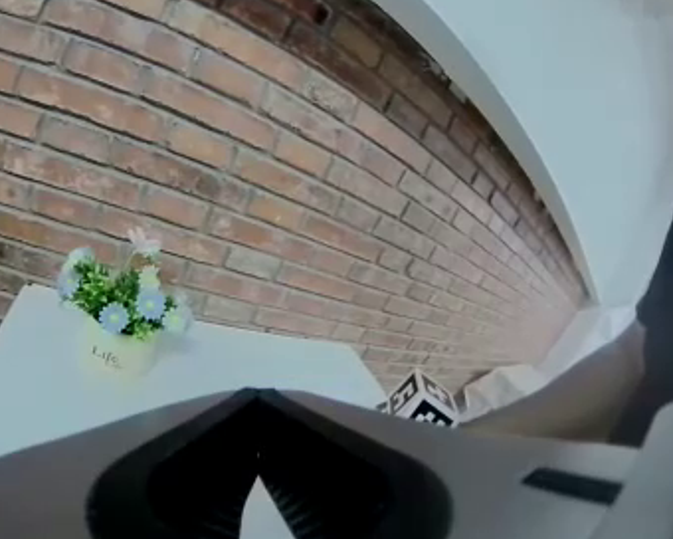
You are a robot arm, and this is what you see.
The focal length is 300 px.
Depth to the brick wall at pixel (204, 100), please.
39.1 cm.
